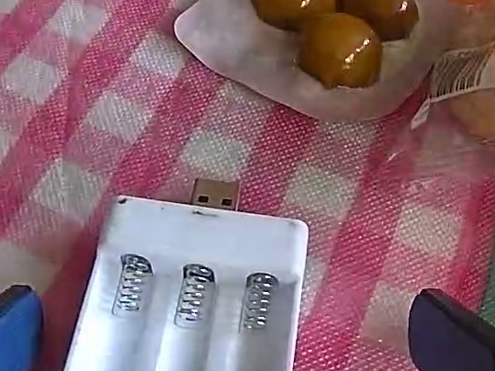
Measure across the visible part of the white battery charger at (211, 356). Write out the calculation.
Physical size ≈ 4.8 cm
Edges: (73, 338), (292, 368)
Size in the image = sqrt((292 - 73)^2 + (368 - 338)^2) = 221 px
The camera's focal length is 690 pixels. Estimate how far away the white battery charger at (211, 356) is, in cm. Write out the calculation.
Distance from the camera = focal length * physical size / size in the image = 690 * 4.8 / 221 = 15.0 cm
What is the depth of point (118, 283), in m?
0.153
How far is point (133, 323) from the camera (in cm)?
15.0
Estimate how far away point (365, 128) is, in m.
0.197
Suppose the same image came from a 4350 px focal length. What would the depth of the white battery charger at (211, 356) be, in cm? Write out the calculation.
Distance from the camera = focal length * physical size / size in the image = 4350 * 4.8 / 221 = 94.5 cm
